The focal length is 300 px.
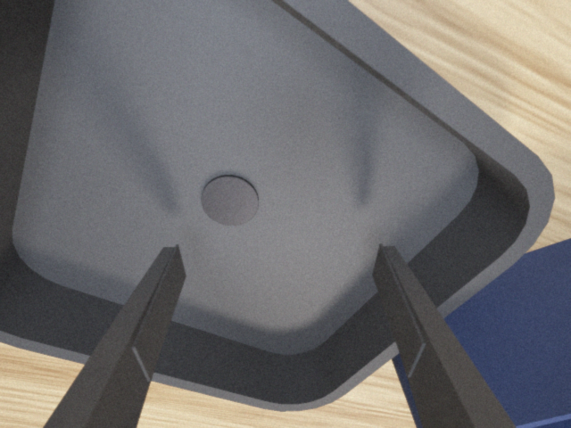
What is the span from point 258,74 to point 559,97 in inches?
4.40

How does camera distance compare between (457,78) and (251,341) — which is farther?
(251,341)

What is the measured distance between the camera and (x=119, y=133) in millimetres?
109

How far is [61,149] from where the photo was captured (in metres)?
0.11

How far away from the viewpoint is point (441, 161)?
0.12 meters

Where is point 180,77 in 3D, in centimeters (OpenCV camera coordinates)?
(-3.5, -4.5, 10.0)

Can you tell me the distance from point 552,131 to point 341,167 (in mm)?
85

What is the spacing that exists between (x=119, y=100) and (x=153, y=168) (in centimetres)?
2.6

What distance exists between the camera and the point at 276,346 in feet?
0.59

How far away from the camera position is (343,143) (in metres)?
0.12

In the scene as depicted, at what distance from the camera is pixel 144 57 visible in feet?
0.32

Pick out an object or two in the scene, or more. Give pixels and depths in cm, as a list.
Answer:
- coin (229, 200): 12.3 cm
- bin (519, 339): 12.6 cm
- tray (273, 120): 10.9 cm

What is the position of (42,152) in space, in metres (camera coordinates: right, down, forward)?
(-0.089, -0.022, 0.111)

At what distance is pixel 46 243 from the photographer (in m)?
0.13

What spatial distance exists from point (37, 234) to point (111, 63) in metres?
0.08

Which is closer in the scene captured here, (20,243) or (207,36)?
(207,36)

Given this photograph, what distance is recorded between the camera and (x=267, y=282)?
0.498 ft

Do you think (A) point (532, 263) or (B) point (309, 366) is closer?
(A) point (532, 263)
